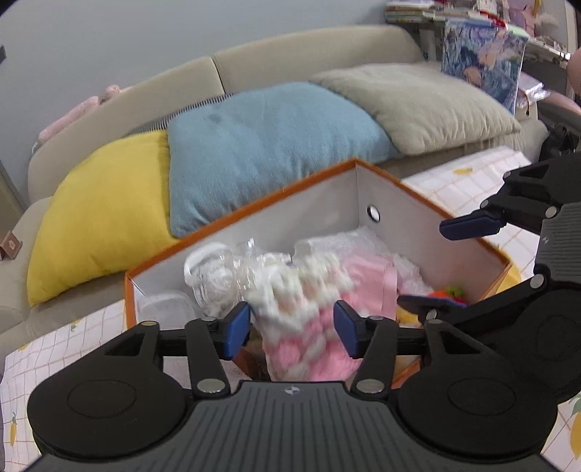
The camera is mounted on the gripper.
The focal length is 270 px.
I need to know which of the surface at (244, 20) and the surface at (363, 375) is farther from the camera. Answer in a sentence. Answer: Between the surface at (363, 375) and the surface at (244, 20), the one that lies farther from the camera is the surface at (244, 20).
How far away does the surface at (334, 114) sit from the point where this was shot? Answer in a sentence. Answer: Judging by eye, the surface at (334, 114) is 45.2 centimetres from the camera.
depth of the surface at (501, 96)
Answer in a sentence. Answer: Looking through the camera, the surface at (501, 96) is about 52.6 centimetres away.
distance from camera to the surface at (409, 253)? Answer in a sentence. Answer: Seen from the camera, the surface at (409, 253) lies at a depth of 29.5 centimetres.
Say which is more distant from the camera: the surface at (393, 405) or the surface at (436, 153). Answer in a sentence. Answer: Of the surface at (393, 405) and the surface at (436, 153), the one sitting further away is the surface at (436, 153).
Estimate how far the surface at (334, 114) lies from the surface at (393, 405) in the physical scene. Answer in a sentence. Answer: In the real scene, the surface at (393, 405) and the surface at (334, 114) are separated by 48.6 centimetres, point to point.
